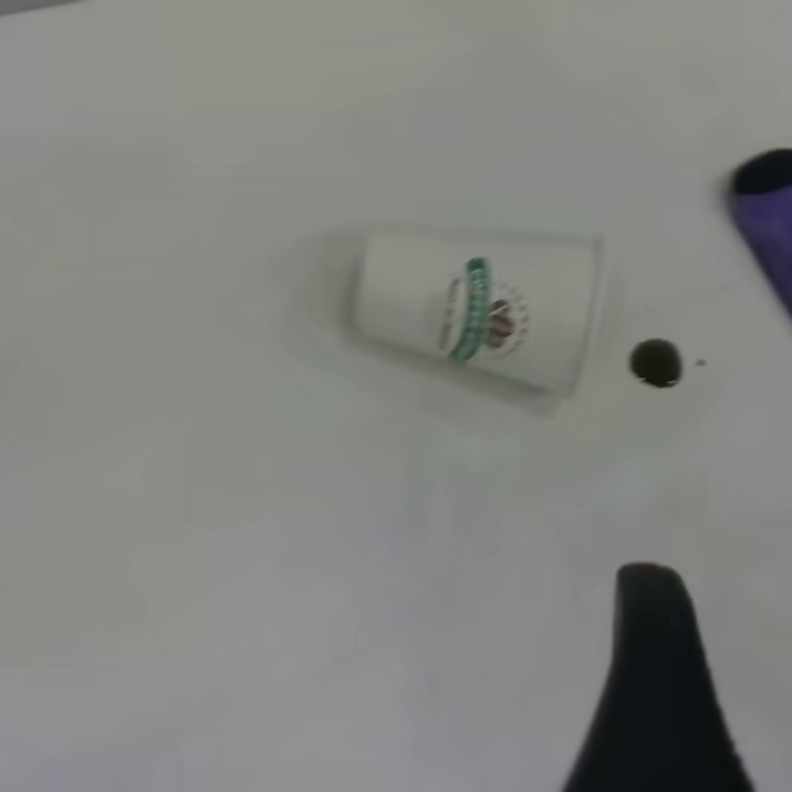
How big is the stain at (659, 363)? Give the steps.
Real size ~ 3.1 cm
Endpoints: (631, 363), (682, 363)
Apparent size = 682 - 631 = 51 px
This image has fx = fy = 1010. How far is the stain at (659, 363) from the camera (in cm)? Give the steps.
Distance from the camera = focal length * real size / apparent size = 1010 * 3.1 / 51 = 61.4 cm
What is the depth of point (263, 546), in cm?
49.5
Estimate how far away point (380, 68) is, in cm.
61.7
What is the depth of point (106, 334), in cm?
51.6
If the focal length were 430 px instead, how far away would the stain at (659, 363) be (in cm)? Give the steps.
Distance from the camera = focal length * real size / apparent size = 430 * 3.1 / 51 = 26.1 cm
